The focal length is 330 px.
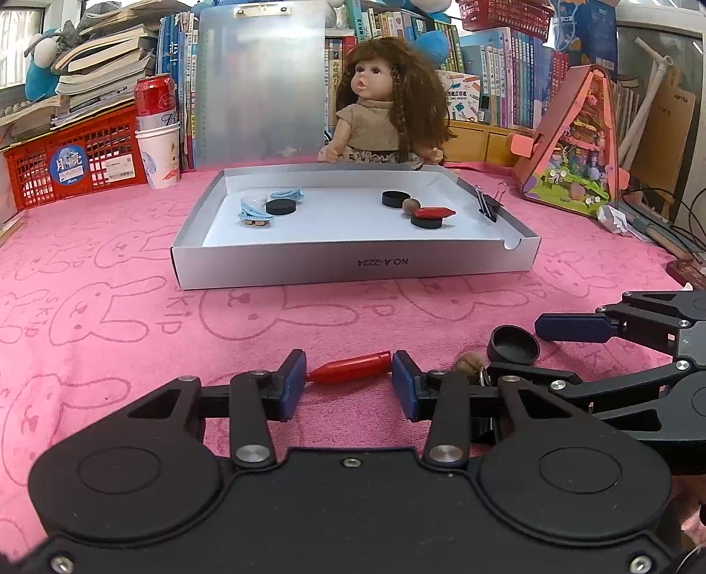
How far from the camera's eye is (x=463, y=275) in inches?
10.26

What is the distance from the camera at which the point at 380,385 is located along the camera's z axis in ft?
0.546

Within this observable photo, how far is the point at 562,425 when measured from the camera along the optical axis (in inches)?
2.39

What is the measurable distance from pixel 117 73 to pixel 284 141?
336 millimetres

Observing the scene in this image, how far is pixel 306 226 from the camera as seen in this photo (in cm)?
32.0

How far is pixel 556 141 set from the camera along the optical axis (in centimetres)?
39.5

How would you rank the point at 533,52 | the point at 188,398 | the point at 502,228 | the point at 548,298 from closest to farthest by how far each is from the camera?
the point at 188,398 → the point at 548,298 → the point at 502,228 → the point at 533,52

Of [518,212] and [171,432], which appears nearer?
[171,432]

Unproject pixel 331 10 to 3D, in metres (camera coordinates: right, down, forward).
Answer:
(-0.038, -0.493, 0.458)

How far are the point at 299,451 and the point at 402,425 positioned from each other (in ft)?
0.323

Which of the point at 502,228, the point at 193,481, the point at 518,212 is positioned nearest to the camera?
the point at 193,481

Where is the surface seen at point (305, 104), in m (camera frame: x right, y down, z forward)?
(-0.080, -0.295, 0.501)

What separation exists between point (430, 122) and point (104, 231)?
466mm

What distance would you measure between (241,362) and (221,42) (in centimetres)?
53.9

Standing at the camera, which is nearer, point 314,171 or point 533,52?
point 314,171

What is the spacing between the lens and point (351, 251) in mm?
224

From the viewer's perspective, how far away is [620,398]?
0.095m

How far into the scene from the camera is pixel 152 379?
0.155 meters

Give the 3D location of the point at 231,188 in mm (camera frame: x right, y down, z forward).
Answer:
(-156, -117, 398)

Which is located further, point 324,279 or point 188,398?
point 324,279

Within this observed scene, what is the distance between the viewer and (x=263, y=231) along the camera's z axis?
30.8 cm

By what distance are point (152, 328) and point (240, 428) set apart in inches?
6.36

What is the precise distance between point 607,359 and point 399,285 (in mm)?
170
